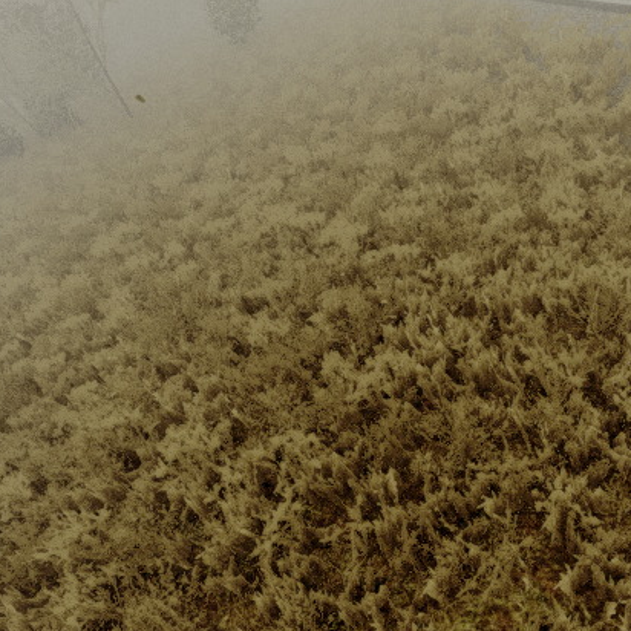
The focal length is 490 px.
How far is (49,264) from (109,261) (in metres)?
1.45

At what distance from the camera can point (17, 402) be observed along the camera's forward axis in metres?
6.91

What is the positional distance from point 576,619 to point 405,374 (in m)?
2.42

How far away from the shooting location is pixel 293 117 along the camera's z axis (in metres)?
12.1

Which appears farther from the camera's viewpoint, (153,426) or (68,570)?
(153,426)

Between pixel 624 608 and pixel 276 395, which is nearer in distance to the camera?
pixel 624 608

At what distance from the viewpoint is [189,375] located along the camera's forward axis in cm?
610

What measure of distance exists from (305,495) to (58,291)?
252 inches

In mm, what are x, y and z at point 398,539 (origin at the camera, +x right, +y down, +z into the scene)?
(604, 1595, 3400)

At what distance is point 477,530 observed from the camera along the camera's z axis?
11.1 feet

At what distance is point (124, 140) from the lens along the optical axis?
17351mm

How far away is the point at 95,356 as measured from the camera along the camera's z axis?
6918 millimetres

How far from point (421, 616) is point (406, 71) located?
38.4 feet

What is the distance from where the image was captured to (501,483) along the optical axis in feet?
11.1

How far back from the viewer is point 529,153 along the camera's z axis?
21.3 ft

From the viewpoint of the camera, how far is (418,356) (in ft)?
15.5

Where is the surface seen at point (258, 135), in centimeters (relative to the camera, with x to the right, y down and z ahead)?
(-128, -418, 1167)

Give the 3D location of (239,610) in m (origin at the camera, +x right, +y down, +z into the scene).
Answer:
(-0.58, 2.31, 3.83)

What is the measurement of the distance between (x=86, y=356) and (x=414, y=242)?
4.76 metres

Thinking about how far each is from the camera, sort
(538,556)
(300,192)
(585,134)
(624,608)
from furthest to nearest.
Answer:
(300,192)
(585,134)
(538,556)
(624,608)

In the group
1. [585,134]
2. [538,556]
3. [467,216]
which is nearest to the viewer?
[538,556]
